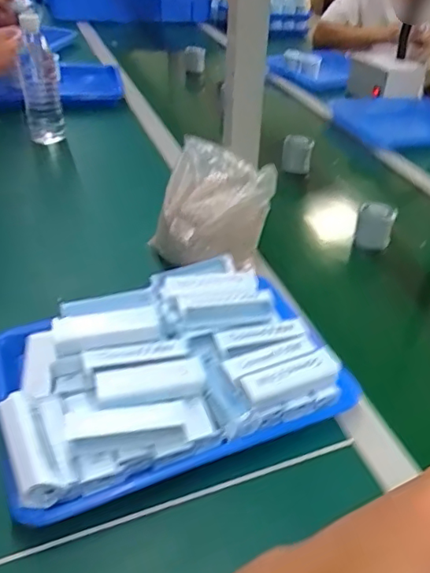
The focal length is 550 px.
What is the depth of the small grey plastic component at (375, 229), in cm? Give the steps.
Endpoints: (380, 202), (367, 250)
Actual size: about 7.9 cm
Apparent size = sqrt((380 - 367)^2 + (250 - 202)^2) = 50 px
Depth = focal length * actual size / apparent size = 550 * 7.9 / 50 = 86.9 cm
